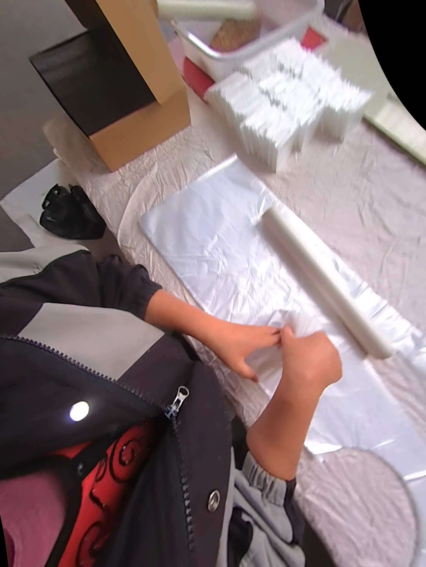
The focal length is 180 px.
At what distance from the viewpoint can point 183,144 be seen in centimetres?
48.4

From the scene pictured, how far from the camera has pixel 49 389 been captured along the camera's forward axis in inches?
4.71

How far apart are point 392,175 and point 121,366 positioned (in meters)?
0.702

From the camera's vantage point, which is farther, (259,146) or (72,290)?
(259,146)

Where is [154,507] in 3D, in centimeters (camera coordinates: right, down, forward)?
(-3.5, 13.2, 10.7)

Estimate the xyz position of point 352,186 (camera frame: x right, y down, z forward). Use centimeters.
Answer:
(34.3, -23.8, 44.8)

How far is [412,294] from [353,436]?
30.9 centimetres

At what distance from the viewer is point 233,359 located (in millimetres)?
266

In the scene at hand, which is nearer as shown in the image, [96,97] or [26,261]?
[26,261]

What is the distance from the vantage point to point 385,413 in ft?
1.083

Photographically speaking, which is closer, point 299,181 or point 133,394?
point 133,394

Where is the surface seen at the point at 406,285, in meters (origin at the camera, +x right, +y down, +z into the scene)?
(0.411, 0.005, 0.387)

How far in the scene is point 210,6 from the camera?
512 millimetres

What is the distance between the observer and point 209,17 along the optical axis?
0.530 metres

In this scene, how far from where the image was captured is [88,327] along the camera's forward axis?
194 millimetres

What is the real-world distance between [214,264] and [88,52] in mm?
652

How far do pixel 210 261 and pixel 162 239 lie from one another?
0.123 metres

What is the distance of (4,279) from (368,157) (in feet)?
2.423

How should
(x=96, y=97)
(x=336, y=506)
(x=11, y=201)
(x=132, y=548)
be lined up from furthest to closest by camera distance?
(x=11, y=201)
(x=96, y=97)
(x=336, y=506)
(x=132, y=548)

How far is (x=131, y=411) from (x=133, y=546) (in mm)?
62

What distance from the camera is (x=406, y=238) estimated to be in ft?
1.345

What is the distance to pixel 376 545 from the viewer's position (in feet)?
0.952

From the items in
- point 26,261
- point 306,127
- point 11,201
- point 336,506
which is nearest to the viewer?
point 26,261
